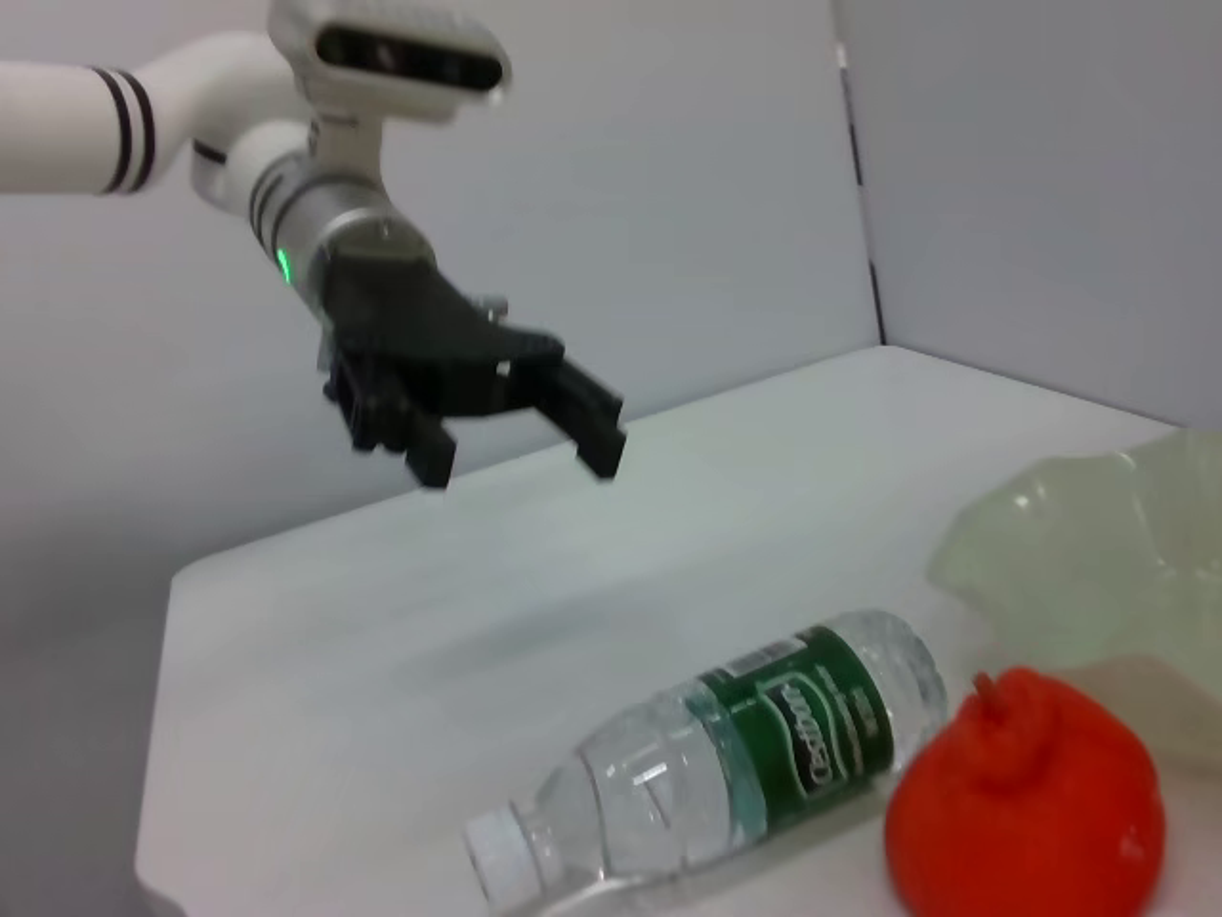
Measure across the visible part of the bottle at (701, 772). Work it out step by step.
True size ≈ 17.7 cm
Endpoints: (478, 876), (934, 665)
Size in the image = √((934 − 478)² + (876 − 665)²) = 502 px
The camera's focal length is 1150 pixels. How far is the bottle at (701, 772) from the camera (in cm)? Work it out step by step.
Depth = focal length × true size ÷ size in the image = 1150 × 17.7 ÷ 502 = 40.5 cm
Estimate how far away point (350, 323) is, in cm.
42.0
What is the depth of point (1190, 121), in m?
0.60
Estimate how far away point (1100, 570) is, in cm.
51.3
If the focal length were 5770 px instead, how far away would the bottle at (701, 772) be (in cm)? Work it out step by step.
Depth = focal length × true size ÷ size in the image = 5770 × 17.7 ÷ 502 = 203.4 cm
